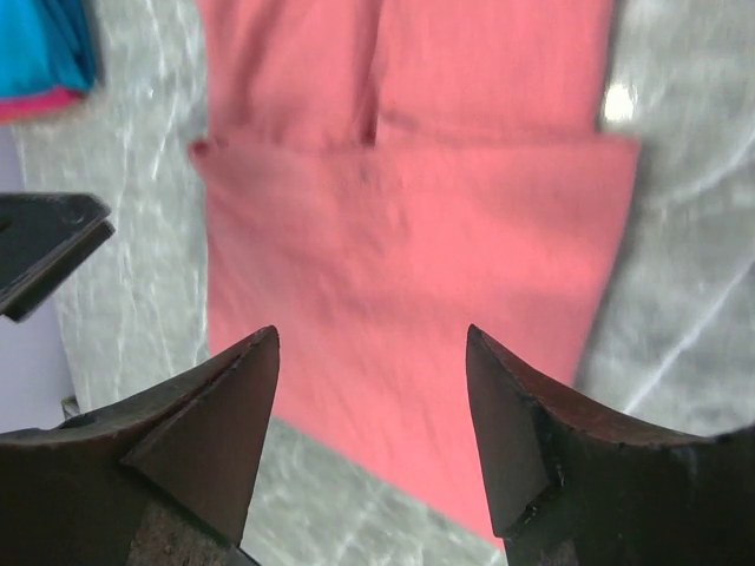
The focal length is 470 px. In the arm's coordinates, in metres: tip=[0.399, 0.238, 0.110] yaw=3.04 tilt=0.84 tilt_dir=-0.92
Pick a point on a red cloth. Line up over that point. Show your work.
Red cloth: pixel (415, 183)
Spot straight below the gripper: (484, 279)
Offset right in the image ≈ -0.040 m
Offset up in the image ≈ 0.040 m
Image right, in the arm's axes = (cos(yaw), sin(yaw)) = (cos(3.04), sin(3.04)) = (-0.995, 0.101)
Image up, in the arm's axes = (-sin(yaw), cos(yaw)) = (-0.101, -0.995)
Move = offset right × image right + offset up × image up = -0.040 × (-0.995, 0.101) + 0.040 × (-0.101, -0.995) = (0.036, -0.044) m
Goal = tip + move = (0.399, 0.238) + (0.036, -0.044) = (0.435, 0.194) m
Distance to move = √(0.036² + (-0.044)²) = 0.057 m
Lined up before the move (within 0.02 m)? 0.057 ≥ 0.02, so no
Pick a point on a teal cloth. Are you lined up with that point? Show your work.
Teal cloth: pixel (45, 41)
Spot straight below the gripper: (484, 279)
Offset right in the image ≈ -0.356 m
Offset up in the image ≈ 0.132 m
Image right, in the arm's axes = (cos(yaw), sin(yaw)) = (cos(3.04), sin(3.04)) = (-0.995, 0.101)
Image up, in the arm's axes = (-sin(yaw), cos(yaw)) = (-0.101, -0.995)
Move = offset right × image right + offset up × image up = -0.356 × (-0.995, 0.101) + 0.132 × (-0.101, -0.995) = (0.341, -0.167) m
Goal = tip + move = (0.399, 0.238) + (0.341, -0.167) = (0.740, 0.071) m
Distance to move = √(0.341² + (-0.167)²) = 0.380 m
Lined up (within 0.02 m)? 0.380 ≥ 0.02, so no
